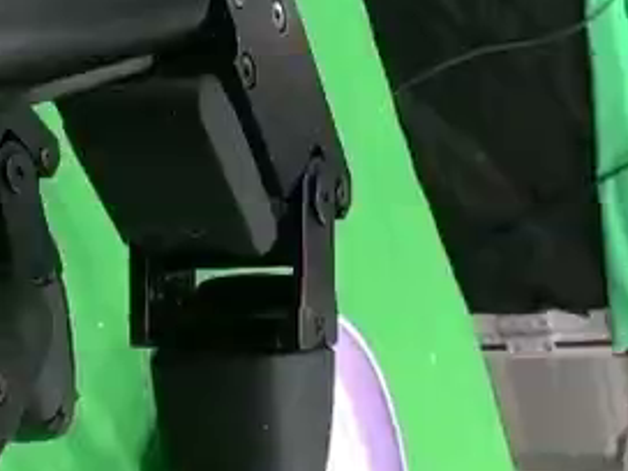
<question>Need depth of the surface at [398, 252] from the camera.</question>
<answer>53.9 cm.</answer>
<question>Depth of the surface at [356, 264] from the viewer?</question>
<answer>47.6 cm.</answer>
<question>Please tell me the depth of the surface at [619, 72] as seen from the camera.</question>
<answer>97.2 cm.</answer>
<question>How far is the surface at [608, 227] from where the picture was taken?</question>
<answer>106.7 cm.</answer>
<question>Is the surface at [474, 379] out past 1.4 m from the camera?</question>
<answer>No.</answer>
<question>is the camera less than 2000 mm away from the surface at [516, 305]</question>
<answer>Yes.</answer>
